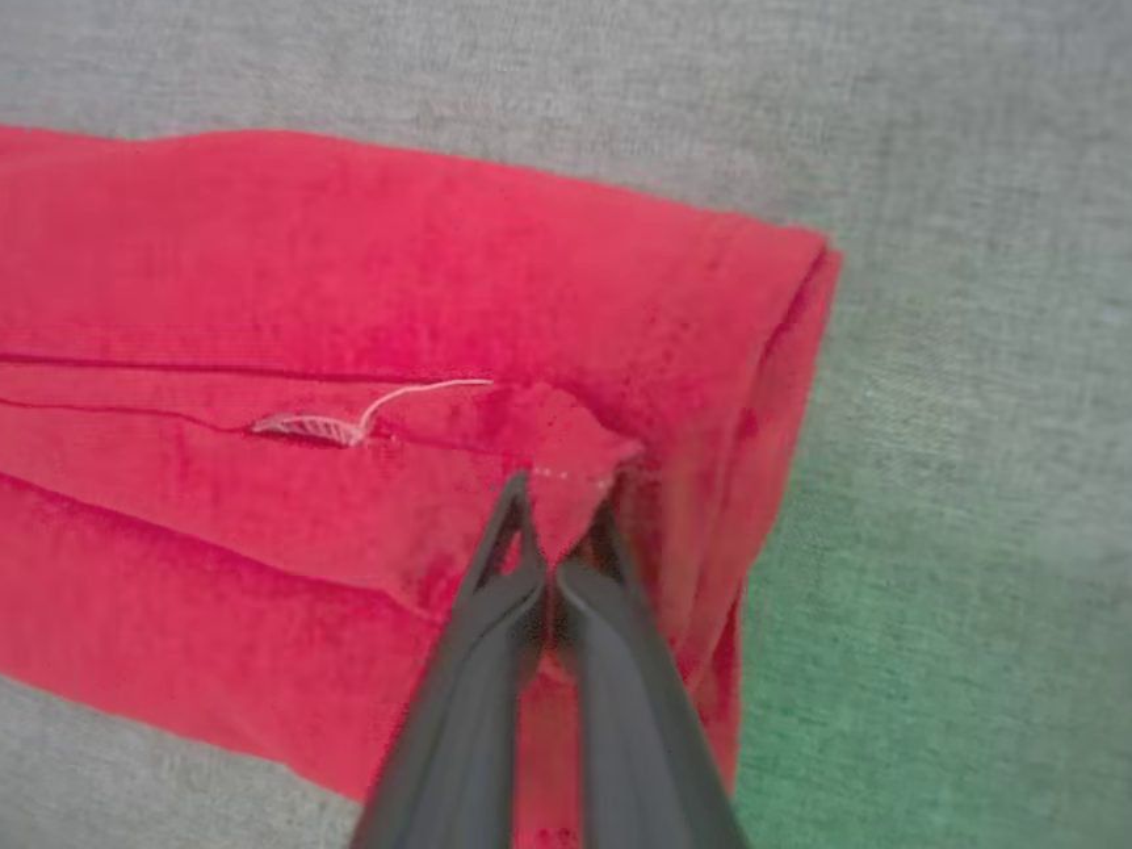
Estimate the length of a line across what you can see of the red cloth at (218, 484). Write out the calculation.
Physical size ≈ 12.8 cm
Endpoints: (179, 732), (275, 133)
Size in the image = √((275 − 179)² + (732 − 133)²) = 607 px
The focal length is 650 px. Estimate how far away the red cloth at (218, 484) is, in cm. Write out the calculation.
Distance from the camera = focal length × physical size / size in the image = 650 × 12.8 / 607 = 13.7 cm
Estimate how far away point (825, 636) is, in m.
0.120
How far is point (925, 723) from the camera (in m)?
0.114
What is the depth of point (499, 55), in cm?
13.9
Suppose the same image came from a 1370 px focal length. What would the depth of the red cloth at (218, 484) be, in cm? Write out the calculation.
Distance from the camera = focal length × physical size / size in the image = 1370 × 12.8 / 607 = 28.9 cm
